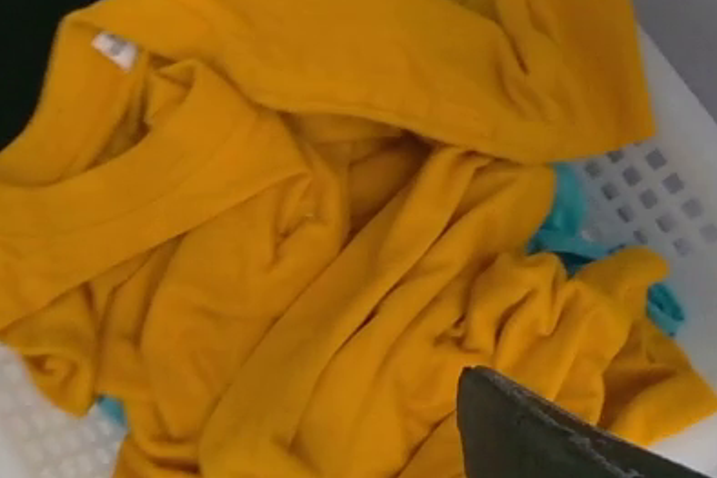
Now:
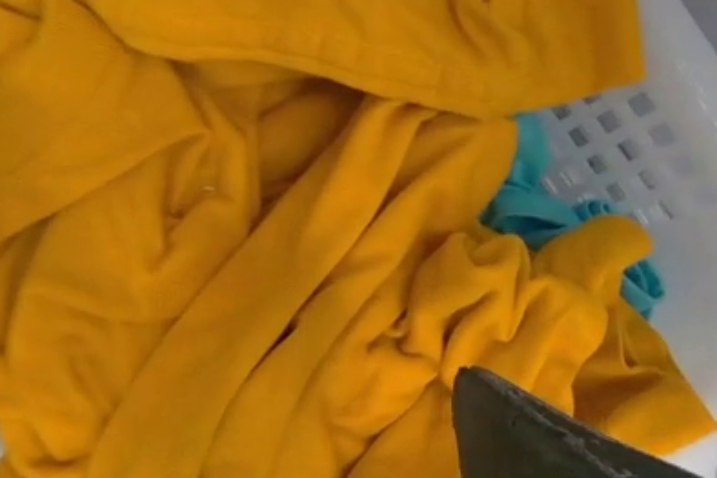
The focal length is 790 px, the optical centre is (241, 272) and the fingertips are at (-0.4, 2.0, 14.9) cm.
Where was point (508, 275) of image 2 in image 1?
[546, 276]
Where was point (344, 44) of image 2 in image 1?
[418, 102]
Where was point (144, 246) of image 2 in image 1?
[257, 257]
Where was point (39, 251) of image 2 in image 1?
[174, 260]
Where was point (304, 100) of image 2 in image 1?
[384, 155]
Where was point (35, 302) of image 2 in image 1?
[168, 300]
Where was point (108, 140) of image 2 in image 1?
[234, 175]
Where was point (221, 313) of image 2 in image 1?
[316, 310]
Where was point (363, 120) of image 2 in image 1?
[431, 164]
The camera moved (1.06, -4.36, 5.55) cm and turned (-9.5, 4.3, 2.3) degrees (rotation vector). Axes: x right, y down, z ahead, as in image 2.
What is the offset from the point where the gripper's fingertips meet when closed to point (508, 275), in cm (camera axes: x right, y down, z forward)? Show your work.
Match in image 1: (546, 276)
Lens distortion: small
Corrected for the turn = (546, 276) rotated by (9.5, -4.3, -2.3) degrees = (481, 134)
Shift in y = 134 − 275 = -141 px
Pixels from centre = 134 − 272 = -138 px
Depth = (focal length × move down − pixels from centre × move ahead) / shift = (790 × (-4.36) − (-138) × 5.55) / (-141) = (-3444.4 − (-765.9)) / (-141) = -2678.5 / (-141) = 19.0 cm
Right of the camera = (x − centre x) × depth / focal length = (508 − 241) × 19.0 / 790 = 6.4 cm
Down from the camera = (y − centre y) × depth / focal length = (275 − 272) × 19.0 / 790 = 0.1 cm
Offset = (right, down, depth) − fingertips = (6.4, 0.1, 19.0) − (-0.4, 2.0, 14.9) = (6.8, -1.9, 4.1) cm
Between the fingers? no
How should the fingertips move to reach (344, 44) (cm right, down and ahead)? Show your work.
Match in image 1: (418, 102)
Lens distortion: small
Corrected for the turn = (418, 102) rotated by (9.5, -4.3, -2.3) degrees = (354, -44)
Shift in y = -44 − 44 = -88 px
Pixels from centre = -44 − 272 = -316 px
Depth = (focal length × move down − pixels from centre × move ahead) / shift = (790 × (-4.36) − (-316) × 5.55) / (-88) = (-3444.4 − (-1753.8)) / (-88) = -1690.6 / (-88) = 19.2 cm
Right of the camera = (x − centre x) × depth / focal length = (344 − 241) × 19.2 / 790 = 2.5 cm
Down from the camera = (y − centre y) × depth / focal length = (44 − 272) × 19.2 / 790 = -5.5 cm
Offset = (right, down, depth) − fingertips = (2.5, -5.5, 19.2) − (-0.4, 2.0, 14.9) = (2.9, -7.5, 4.3) cm
Between the fingers? no
